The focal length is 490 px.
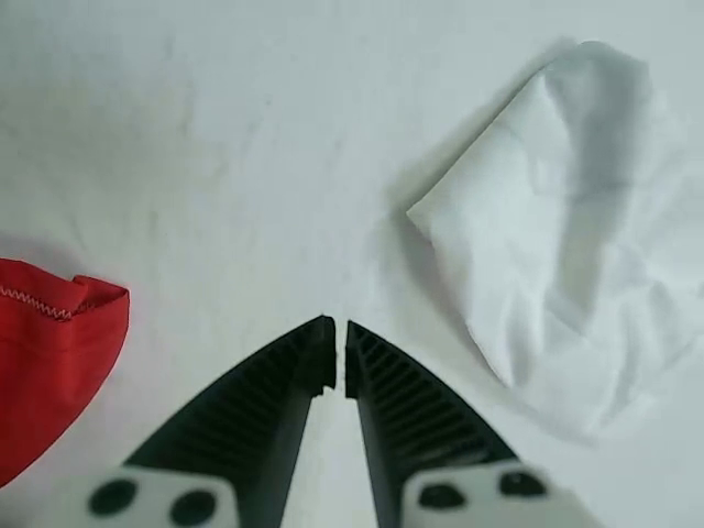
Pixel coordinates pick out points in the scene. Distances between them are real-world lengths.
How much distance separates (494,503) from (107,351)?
20.2 centimetres

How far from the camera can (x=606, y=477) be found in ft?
0.915

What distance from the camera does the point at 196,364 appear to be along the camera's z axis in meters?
0.234

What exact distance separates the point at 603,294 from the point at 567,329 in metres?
0.025

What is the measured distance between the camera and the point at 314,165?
0.242 meters

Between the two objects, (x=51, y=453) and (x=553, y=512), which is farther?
(x=51, y=453)

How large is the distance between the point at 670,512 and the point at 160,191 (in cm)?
33.1

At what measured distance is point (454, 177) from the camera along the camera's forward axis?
0.781 feet

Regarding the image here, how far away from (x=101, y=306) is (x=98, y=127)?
3.15 inches

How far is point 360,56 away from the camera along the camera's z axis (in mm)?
244

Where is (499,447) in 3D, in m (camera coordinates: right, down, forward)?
(0.024, 0.032, 0.087)

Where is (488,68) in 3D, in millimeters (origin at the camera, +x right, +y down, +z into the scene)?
(65, -101, 257)

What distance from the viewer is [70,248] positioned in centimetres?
22.2

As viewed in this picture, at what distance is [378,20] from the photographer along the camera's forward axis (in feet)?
0.805

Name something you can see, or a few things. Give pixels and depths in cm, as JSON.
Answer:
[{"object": "red shirt", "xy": [50, 352], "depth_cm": 21.5}, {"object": "crumpled white shirt", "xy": [567, 243], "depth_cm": 25.0}]

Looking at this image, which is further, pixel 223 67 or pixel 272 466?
pixel 223 67

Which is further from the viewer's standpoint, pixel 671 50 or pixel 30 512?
pixel 671 50

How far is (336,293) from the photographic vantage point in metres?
0.246
